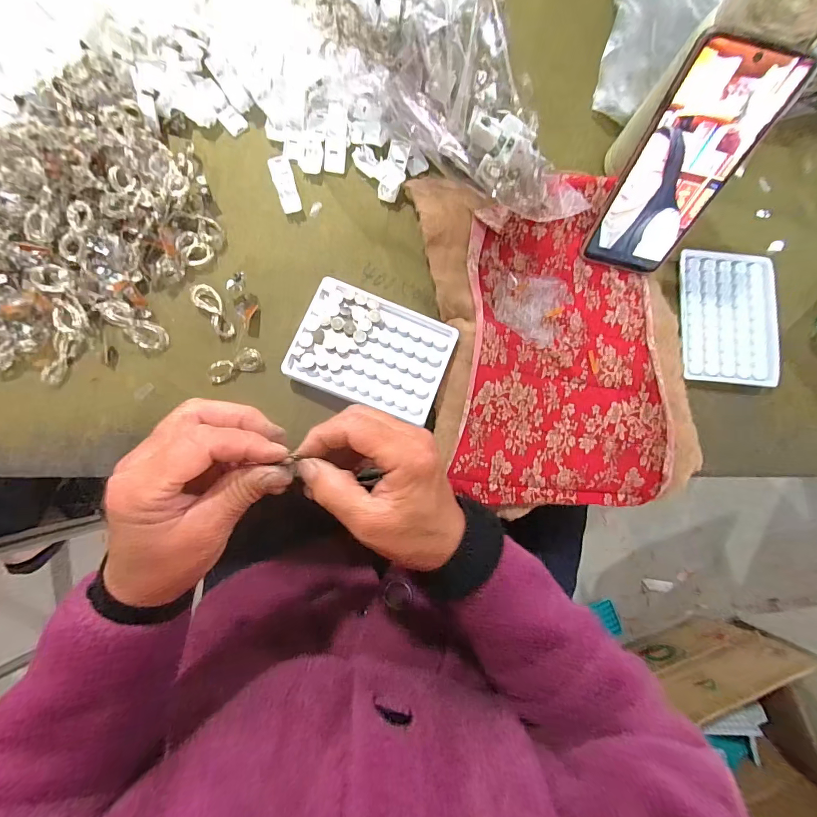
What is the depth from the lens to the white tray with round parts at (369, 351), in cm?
35.4
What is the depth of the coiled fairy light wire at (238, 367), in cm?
34.9
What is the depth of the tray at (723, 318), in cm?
38.7
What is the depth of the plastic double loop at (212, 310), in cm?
35.3
